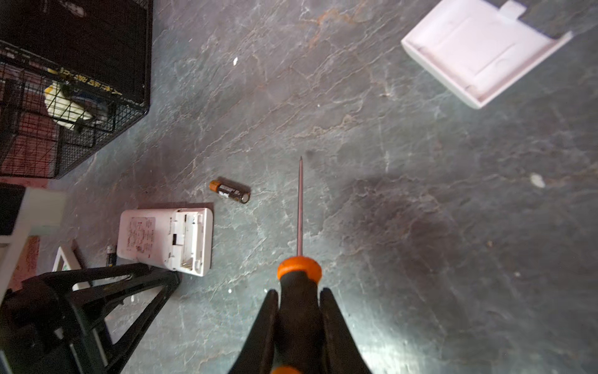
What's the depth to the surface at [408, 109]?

About 0.12 metres.

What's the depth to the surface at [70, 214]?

About 0.41 metres.

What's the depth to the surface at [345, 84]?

About 0.15 metres.

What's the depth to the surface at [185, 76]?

About 0.26 metres.

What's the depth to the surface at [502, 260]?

About 0.10 metres.

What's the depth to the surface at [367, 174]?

About 0.13 metres.

